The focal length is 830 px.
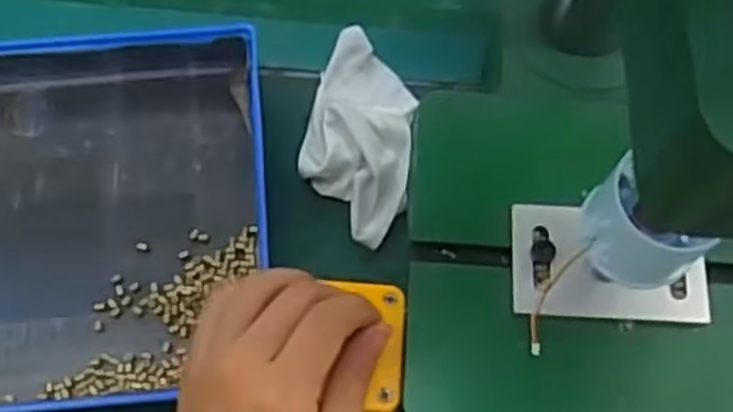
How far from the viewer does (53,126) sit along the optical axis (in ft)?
1.780

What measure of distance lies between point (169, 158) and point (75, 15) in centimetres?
14.3

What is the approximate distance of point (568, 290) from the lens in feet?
1.469

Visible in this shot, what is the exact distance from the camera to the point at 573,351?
1.463 feet

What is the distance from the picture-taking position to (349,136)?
0.524 meters

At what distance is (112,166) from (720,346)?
37.3 cm

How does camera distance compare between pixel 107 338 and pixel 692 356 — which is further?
pixel 107 338

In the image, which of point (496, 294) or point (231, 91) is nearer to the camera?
point (496, 294)

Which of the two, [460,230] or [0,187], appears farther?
[0,187]

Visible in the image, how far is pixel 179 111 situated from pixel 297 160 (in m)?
0.090

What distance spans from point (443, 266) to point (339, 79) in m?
0.162

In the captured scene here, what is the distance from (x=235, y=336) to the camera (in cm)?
37.9

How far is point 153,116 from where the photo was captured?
547mm

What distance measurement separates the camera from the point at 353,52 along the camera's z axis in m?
0.567

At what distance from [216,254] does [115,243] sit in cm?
6.4

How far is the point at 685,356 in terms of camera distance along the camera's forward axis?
44.0 cm

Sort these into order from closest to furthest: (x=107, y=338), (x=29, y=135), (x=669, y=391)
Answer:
1. (x=669, y=391)
2. (x=107, y=338)
3. (x=29, y=135)

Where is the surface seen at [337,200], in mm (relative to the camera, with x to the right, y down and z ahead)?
(-19, -3, 527)

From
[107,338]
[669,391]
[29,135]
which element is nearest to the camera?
[669,391]

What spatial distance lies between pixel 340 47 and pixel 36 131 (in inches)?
8.27

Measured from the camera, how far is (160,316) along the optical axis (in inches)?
19.49

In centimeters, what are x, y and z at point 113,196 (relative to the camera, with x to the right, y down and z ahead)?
(-16.1, -0.6, 52.4)

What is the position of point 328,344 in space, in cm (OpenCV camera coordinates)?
(-1.7, 6.1, 36.7)
